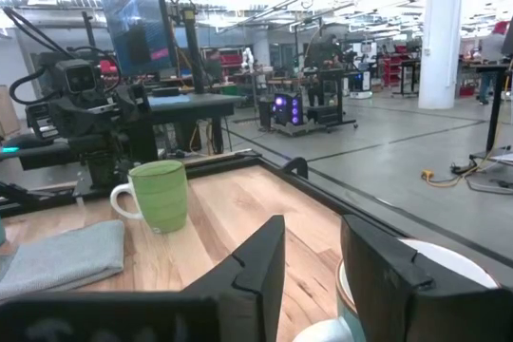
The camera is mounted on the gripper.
To face the grey cloth at 55,264 head-on, the arm should shift in its camera frame down.
Measured left/right from the fingertips, the grey cloth at 55,264 sits 31 cm to the left.
Relative to the gripper, the green mug is on the left.
In the pointing direction, the distance still to close between the jaws and the grey cloth at 55,264 is 24 cm.
From where the picture was taken, the green mug is about 47 cm away.
